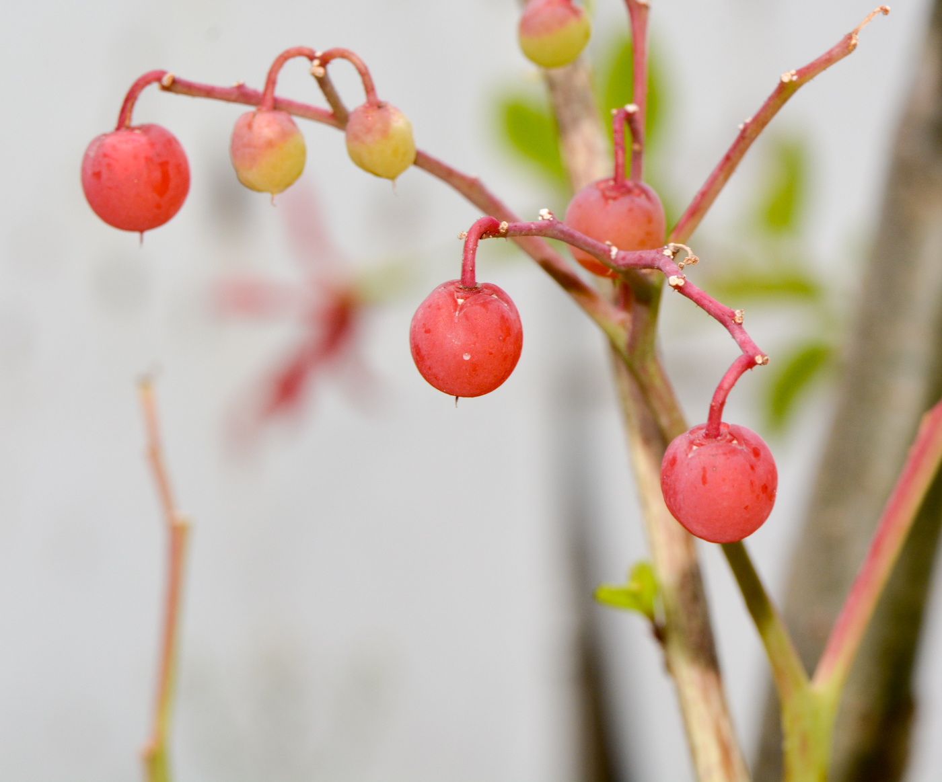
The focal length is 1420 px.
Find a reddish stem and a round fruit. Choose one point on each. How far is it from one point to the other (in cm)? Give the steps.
Reddish stem: pixel (499, 211), depth ≈ 11.9 cm
Round fruit: pixel (718, 482), depth ≈ 10.2 cm
Difference in the image plane ≈ 2.7 cm
Depth difference = 11.9 − 10.2 = 1.7 cm
Straight-line distance = √(difference in the image plane² + depth difference²) = √(2.7² + 1.7²) = 3.2 cm
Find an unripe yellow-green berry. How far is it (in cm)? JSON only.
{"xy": [266, 150], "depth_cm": 11.1}
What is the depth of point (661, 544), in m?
0.141
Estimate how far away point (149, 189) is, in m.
0.115
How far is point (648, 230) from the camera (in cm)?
11.5
